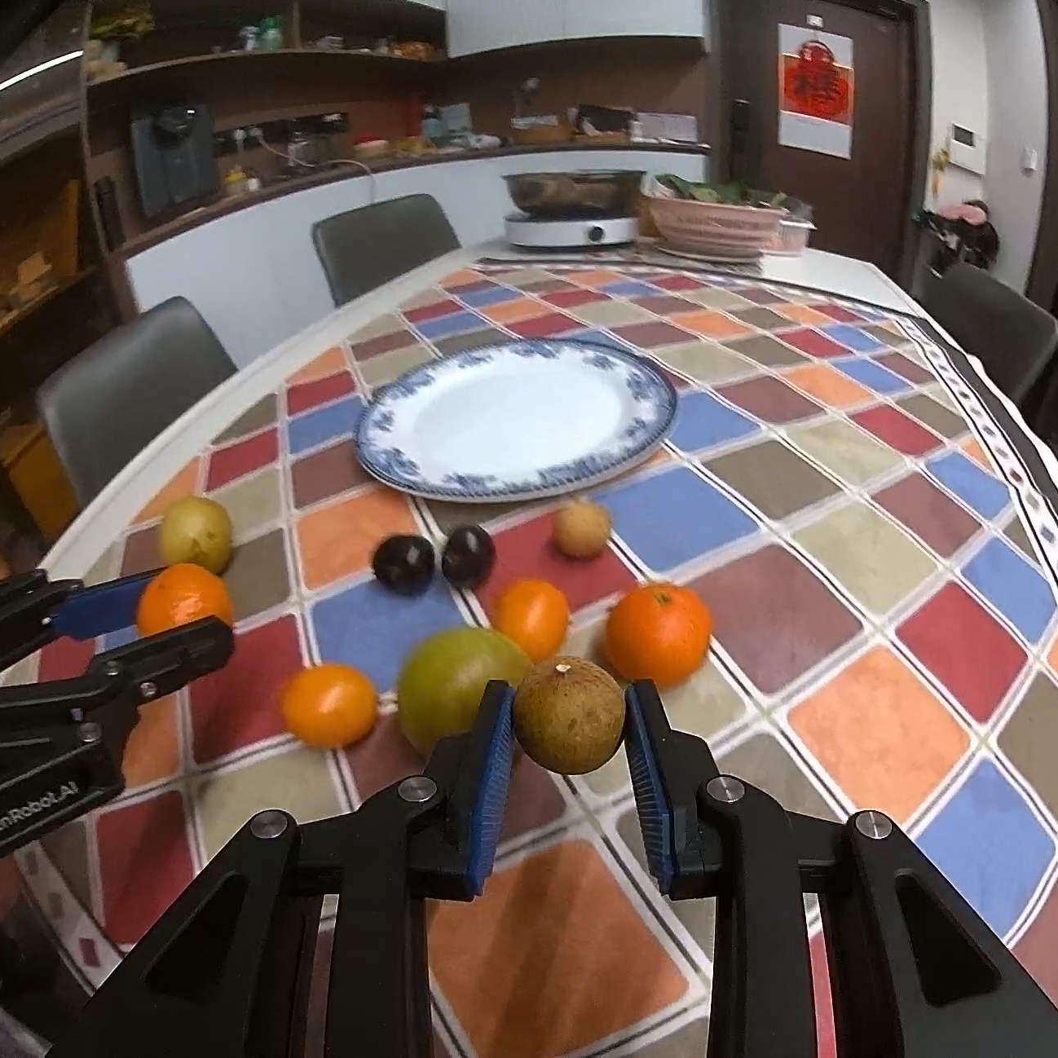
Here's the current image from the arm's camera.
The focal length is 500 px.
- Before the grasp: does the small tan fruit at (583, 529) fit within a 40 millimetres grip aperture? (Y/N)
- Y
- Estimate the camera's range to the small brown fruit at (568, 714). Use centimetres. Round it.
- The camera is 11 centimetres from the small brown fruit at (568, 714).
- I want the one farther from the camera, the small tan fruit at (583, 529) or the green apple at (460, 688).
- The small tan fruit, by depth.
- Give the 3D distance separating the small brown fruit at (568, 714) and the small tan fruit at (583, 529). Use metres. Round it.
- Estimated: 0.13 metres.
